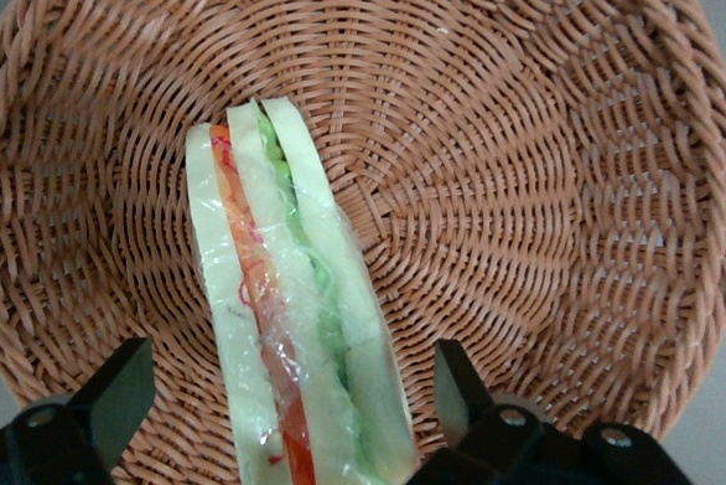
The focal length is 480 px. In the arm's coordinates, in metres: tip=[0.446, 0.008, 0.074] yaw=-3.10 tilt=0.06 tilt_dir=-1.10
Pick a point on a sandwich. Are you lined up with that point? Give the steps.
Sandwich: at (293, 318)
Spot straight below the gripper: (297, 347)
Gap right in the image ≈ 0.002 m
Gap up in the image ≈ 0.019 m
Image right, in the arm's axes = (cos(yaw), sin(yaw)) = (cos(-3.10), sin(-3.10)) = (-0.999, -0.042)
Image up, in the arm's axes = (-sin(yaw), cos(yaw)) = (0.042, -0.999)
Move = gap right · image right + gap up · image up = 0.002 · (-0.999, -0.042) + 0.019 · (0.042, -0.999) = (-0.001, -0.019) m
Target = tip + move = (0.446, 0.008) + (-0.001, -0.019) = (0.445, -0.011) m
Length of the move = √((-0.001)² + (-0.019)²) = 0.019 m
Lined up (within 0.02 m)? 0.019 < 0.02, so yes
